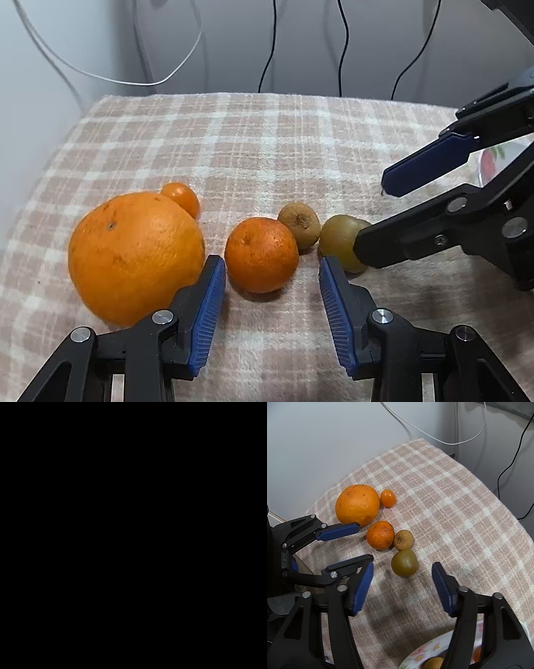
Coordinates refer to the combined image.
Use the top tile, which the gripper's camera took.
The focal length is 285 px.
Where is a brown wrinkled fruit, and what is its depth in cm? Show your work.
Pixel: (299, 224)
Endpoints: (287, 203), (315, 244)
Size in the image = √((315 − 287)² + (244 − 203)²) = 50 px
Physical size ≈ 2.8 cm
Distance = focal length × physical size ÷ size in the image = 285 × 2.8 ÷ 50 = 16.0 cm
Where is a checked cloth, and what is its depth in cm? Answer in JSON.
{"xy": [279, 141], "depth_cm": 23.4}
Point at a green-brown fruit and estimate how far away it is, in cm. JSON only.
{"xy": [339, 240], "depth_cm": 14.8}
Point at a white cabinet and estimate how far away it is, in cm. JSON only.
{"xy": [371, 20], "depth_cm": 37.6}
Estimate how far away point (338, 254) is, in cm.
14.7
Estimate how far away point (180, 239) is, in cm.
12.1
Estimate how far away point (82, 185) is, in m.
0.198
